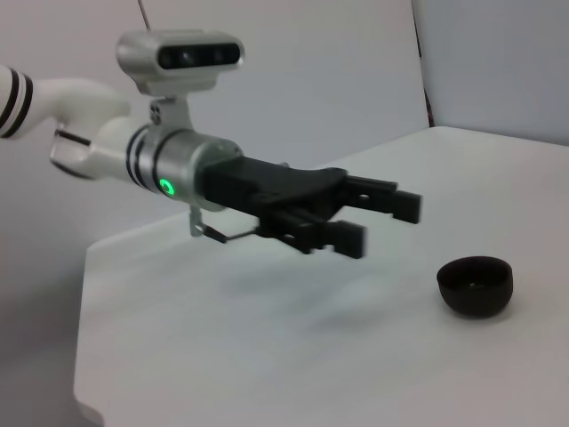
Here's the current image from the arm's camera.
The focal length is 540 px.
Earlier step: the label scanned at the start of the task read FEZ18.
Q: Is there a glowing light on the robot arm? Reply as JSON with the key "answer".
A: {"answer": "yes"}
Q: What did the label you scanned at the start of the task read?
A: FEZ18
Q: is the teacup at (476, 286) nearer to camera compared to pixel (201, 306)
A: yes
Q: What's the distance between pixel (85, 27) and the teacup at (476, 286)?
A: ~566 mm
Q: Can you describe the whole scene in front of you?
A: A white robot arm with a black two-fingered gripper reaches in from the left over a white table. A camera is mounted on top of the arm, and a green light glows on its side. A small dark bowl-like container sits on the table to the right.
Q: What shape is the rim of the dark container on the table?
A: Its rim is round.
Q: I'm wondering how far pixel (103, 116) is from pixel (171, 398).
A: ~246 mm
